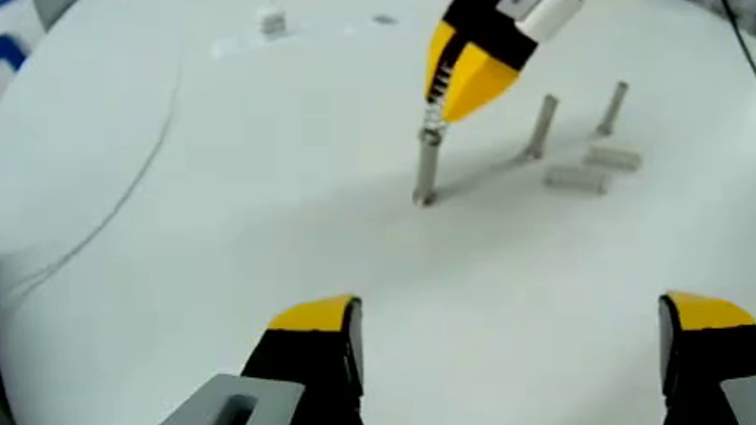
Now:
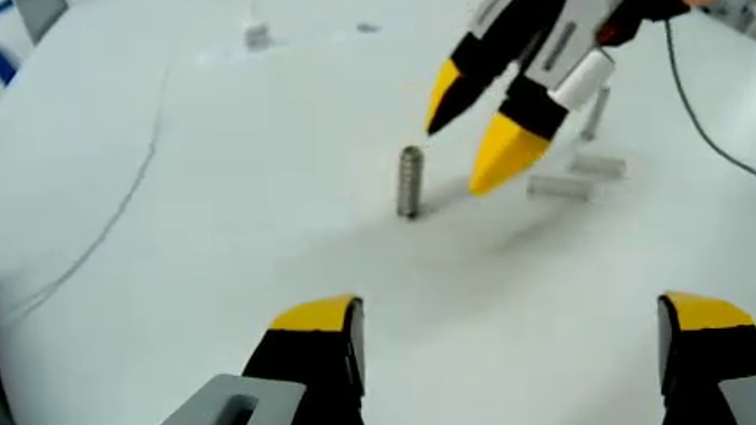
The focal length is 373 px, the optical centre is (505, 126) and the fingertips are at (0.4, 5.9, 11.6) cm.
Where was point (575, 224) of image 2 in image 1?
[587, 216]
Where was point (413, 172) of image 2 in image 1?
[430, 156]
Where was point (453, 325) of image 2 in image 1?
[462, 312]
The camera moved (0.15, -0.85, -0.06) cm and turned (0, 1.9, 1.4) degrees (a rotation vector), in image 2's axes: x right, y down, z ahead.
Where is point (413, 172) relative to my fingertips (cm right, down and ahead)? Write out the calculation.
Match in image 1: (430, 156)
Lens distortion: small
With the camera's turn undone = (430, 156) rotated by (0, -1.9, -1.4) degrees = (418, 158)
Disparity in y = 158 − 172 = -14 px
Pixels from centre = 158 − 126 = 32 px
Depth = (focal length × move down − pixels from centre × move ahead) ÷ disparity = (373 × (-0.85) − 32 × (-0.06)) ÷ (-14) = (-317.05 − (-1.92)) ÷ (-14) = -315.13 ÷ (-14) = 22.5 cm
Right of the camera ≈ -5.7 cm
Down from the camera ≈ 2.9 cm
From the fingertips = (right, down, depth) − fingertips = (-5.7, 2.9, 22.5) − (0.4, 5.9, 11.6) = (-6.1, -3.0, 10.9) cm
Would the fingertips close on that exact spot? no
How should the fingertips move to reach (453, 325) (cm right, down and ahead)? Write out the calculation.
Match in image 1: (462, 312)
Lens distortion: too large to triangulate
Depth by eye ≈ 19.1 cm
Right of the camera ≈ -3.0 cm
Down from the camera ≈ 11.5 cm
From the fingertips = (right, down, depth) − fingertips = (-3.0, 11.5, 19.1) − (0.4, 5.9, 11.6) = (-3.4, 5.6, 7.5) cm
Would the fingertips close on that exact spot? no
